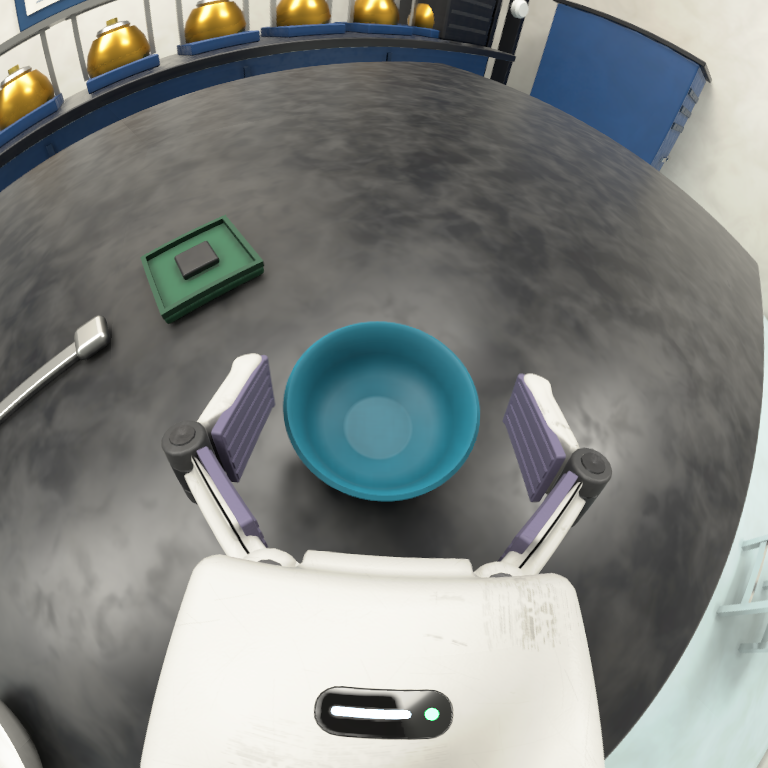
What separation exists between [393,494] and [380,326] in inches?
3.24

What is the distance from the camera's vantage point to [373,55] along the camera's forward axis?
140.7 cm

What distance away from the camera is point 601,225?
0.336m

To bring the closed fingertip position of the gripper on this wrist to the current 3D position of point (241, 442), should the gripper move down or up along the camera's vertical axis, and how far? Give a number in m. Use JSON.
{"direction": "down", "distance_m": 0.018}

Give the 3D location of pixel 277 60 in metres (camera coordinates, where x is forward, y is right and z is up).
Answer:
(1.162, -0.538, 1.633)

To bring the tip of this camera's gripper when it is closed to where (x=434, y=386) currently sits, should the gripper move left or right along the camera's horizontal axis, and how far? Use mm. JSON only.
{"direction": "right", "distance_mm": 23}

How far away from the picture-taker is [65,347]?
0.188 m

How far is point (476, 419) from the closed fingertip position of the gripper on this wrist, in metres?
0.043

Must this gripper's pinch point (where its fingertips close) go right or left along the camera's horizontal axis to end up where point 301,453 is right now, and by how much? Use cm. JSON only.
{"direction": "left", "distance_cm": 3.6}

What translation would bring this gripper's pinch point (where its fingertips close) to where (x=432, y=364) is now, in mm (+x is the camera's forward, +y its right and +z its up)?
(40, 22, 12)

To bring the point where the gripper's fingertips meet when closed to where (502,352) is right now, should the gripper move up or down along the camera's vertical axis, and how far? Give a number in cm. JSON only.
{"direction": "up", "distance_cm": 2.2}

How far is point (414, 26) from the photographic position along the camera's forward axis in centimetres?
151.3

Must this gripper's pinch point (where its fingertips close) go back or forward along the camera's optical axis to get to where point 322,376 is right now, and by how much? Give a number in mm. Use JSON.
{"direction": "forward", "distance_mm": 37}

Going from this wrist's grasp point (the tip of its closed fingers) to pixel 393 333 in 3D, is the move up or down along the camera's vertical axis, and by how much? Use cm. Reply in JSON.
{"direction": "up", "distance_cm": 2.7}

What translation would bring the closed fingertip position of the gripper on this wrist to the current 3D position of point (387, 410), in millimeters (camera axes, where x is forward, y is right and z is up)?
(48, -1, -12)

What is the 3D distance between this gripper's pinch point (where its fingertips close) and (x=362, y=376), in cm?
5.3

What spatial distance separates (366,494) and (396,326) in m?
0.084

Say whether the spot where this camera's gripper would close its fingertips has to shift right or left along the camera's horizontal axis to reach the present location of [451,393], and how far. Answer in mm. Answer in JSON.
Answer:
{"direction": "right", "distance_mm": 30}

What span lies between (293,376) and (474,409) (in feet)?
0.271

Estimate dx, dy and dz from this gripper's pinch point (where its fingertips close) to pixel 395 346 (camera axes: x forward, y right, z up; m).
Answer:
(0.043, 0.003, 0.021)
